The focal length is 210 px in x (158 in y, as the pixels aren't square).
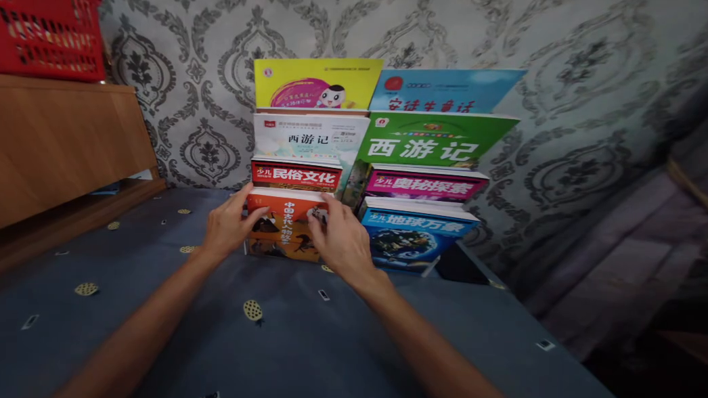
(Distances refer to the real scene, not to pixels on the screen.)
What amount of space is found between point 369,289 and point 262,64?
16.69 inches

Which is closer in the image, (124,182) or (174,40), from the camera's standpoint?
(174,40)

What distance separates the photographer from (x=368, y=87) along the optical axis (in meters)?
0.33

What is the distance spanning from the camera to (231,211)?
0.927ft

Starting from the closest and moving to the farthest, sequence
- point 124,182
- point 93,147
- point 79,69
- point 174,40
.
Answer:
point 79,69
point 93,147
point 174,40
point 124,182

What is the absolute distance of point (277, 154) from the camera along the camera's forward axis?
1.111ft

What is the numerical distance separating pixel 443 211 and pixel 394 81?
26.0cm

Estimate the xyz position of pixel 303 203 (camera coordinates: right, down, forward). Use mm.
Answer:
(-79, 12, 348)

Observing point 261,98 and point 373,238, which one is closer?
point 261,98

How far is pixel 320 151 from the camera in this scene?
34.7 centimetres

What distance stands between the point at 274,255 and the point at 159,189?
547 mm

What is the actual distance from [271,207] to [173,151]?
56.0 centimetres

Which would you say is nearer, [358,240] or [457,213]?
[358,240]

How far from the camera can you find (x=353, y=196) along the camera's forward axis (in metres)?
0.44

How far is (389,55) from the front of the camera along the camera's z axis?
528mm

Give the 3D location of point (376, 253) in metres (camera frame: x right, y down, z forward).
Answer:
(0.035, 0.134, 0.458)

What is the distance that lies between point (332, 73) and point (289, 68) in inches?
2.48

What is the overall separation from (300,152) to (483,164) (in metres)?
0.63

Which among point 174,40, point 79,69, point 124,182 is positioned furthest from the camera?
point 124,182

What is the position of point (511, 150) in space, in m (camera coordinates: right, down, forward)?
(0.399, -0.182, 0.778)

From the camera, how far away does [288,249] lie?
0.43 m

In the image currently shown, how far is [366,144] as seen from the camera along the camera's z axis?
0.35m

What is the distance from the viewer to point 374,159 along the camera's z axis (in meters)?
0.38
